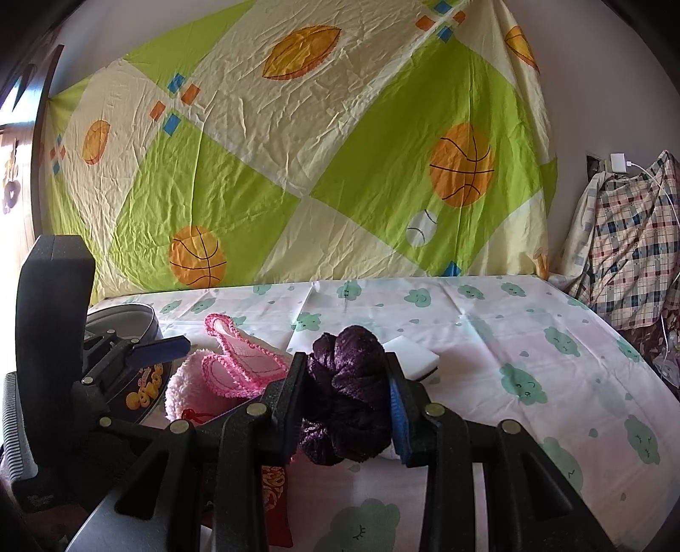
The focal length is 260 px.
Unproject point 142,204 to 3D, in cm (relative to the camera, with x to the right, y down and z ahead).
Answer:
(-44.0, -19.4, 42.3)

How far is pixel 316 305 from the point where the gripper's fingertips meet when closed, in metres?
0.291

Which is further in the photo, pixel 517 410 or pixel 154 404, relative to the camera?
pixel 154 404

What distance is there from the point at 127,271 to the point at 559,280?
40.22 inches

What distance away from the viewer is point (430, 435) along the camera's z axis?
6.7 cm

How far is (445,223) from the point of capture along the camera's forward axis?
0.450m

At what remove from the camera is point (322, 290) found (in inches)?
18.42

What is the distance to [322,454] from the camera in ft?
0.304

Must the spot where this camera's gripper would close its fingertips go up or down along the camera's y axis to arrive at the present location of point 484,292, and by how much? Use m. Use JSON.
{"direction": "up", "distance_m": 0.037}

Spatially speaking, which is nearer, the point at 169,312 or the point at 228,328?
the point at 228,328

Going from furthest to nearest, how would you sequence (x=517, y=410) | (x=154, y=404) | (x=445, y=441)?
(x=154, y=404)
(x=517, y=410)
(x=445, y=441)

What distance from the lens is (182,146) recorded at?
37.9 centimetres

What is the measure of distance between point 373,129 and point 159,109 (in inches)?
17.71

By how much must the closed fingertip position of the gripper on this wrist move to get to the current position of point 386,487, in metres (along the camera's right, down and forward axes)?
(0.029, 0.095, 0.009)

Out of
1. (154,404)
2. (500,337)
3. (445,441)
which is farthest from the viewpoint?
(500,337)

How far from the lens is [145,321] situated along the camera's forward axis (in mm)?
320

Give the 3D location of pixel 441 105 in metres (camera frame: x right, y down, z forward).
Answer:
(0.177, -0.336, 0.357)

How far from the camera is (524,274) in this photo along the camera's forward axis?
0.456 meters

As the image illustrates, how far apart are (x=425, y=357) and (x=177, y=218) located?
0.511 metres

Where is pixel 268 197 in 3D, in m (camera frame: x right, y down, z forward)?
(-0.132, -0.169, 0.431)

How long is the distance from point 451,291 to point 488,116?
348mm

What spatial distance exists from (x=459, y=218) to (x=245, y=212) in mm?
398

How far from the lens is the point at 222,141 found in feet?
1.251

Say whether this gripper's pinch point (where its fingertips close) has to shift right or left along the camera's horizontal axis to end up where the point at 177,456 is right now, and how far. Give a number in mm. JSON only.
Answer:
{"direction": "left", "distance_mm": 46}

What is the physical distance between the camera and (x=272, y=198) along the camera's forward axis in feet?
1.418

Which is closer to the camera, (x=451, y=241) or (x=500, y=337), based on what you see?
(x=500, y=337)

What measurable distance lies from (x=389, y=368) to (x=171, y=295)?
58.2cm
